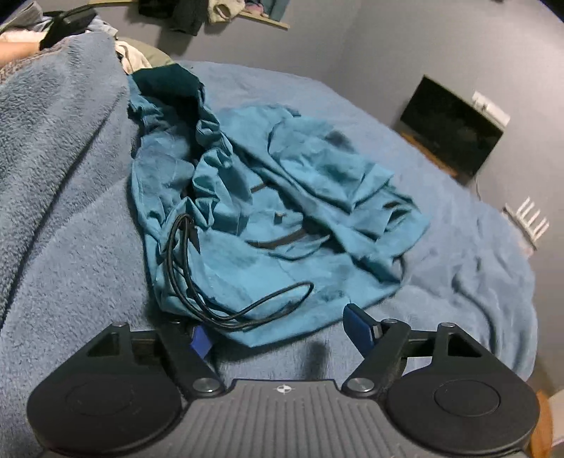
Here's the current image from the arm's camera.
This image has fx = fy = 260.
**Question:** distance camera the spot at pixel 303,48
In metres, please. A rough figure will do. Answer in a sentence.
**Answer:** Measured from the camera, the spot at pixel 303,48 is 2.10 metres away.

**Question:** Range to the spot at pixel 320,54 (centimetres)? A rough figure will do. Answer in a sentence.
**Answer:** From the lens, the spot at pixel 320,54 is about 222 centimetres away.

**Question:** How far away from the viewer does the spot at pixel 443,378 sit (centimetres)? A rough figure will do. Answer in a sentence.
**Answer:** From where the picture was taken, the spot at pixel 443,378 is about 5 centimetres away.

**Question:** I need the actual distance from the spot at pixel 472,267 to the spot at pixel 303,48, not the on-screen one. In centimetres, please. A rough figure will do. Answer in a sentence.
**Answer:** The vector from the spot at pixel 472,267 to the spot at pixel 303,48 has a length of 260 centimetres.

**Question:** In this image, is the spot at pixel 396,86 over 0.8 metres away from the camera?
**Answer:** yes

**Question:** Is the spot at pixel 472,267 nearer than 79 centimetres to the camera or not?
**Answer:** yes

